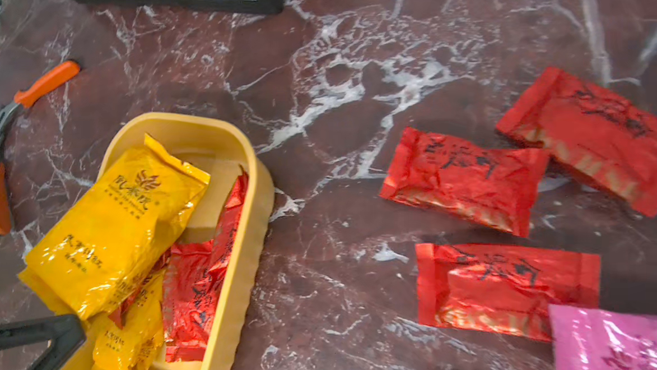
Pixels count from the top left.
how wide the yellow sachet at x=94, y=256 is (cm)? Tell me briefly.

5.7 cm, roughly.

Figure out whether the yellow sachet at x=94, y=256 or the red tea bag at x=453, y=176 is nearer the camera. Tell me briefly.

Closer: the yellow sachet

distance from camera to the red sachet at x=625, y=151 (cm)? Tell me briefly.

Looks like 22.9 cm.

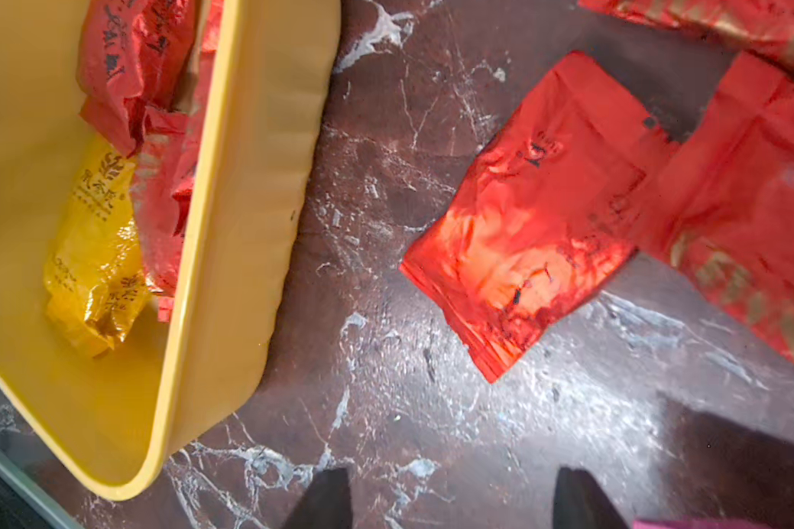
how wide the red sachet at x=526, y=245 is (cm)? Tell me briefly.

5.3 cm, roughly.

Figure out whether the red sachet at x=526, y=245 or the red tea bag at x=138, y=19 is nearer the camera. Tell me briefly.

Closer: the red sachet

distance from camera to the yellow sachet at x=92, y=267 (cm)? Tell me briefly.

Looks like 24.6 cm.

